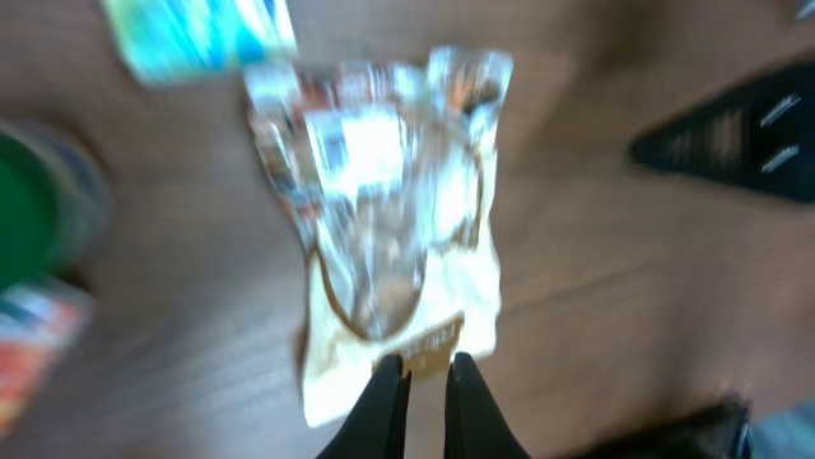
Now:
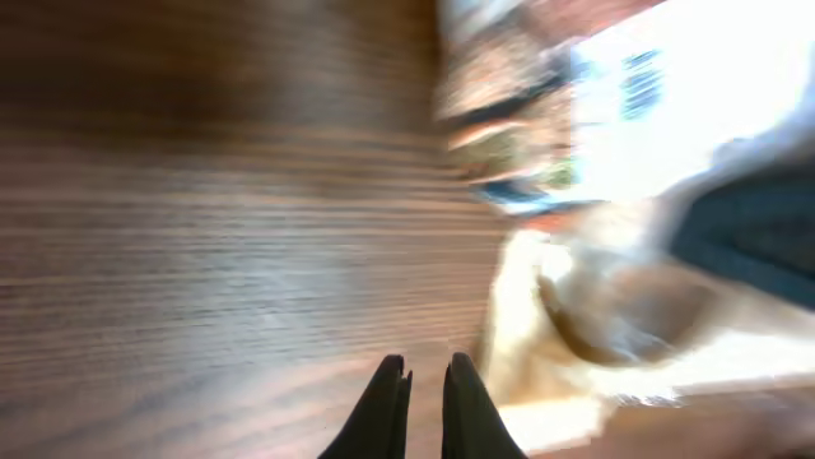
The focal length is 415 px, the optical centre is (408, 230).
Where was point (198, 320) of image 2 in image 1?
[269, 280]
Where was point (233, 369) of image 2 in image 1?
[285, 309]
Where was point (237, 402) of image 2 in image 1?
[287, 330]
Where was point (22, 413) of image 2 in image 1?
[192, 331]
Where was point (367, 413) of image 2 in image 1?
on the gripper
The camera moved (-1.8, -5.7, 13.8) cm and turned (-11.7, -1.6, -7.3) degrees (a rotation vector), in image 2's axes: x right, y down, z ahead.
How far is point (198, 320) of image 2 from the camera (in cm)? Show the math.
Match in image 1: (269, 280)
Lens distortion: small
Corrected for the turn = (269, 280) rotated by (11.7, 1.6, 7.3) degrees = (282, 178)
Disparity in y = 178 - 320 = -142 px
Pixels from centre = 178 - 230 = -52 px
Depth = (focal length * move down - pixels from centre * move ahead) / disparity = (415 * (-5.7) - (-52) * 13.8) / (-142) = (-2365.5 - (-717.6)) / (-142) = -1647.9 / (-142) = 11.6 cm
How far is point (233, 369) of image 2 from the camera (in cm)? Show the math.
Match in image 1: (285, 309)
Lens distortion: small
Corrected for the turn = (285, 309) rotated by (11.7, 1.6, 7.3) degrees = (296, 208)
Disparity in y = 208 - 369 = -161 px
Pixels from centre = 208 - 230 = -22 px
Depth = (focal length * move down - pixels from centre * move ahead) / disparity = (415 * (-5.7) - (-22) * 13.8) / (-161) = (-2365.5 - (-303.6)) / (-161) = -2061.9 / (-161) = 12.8 cm
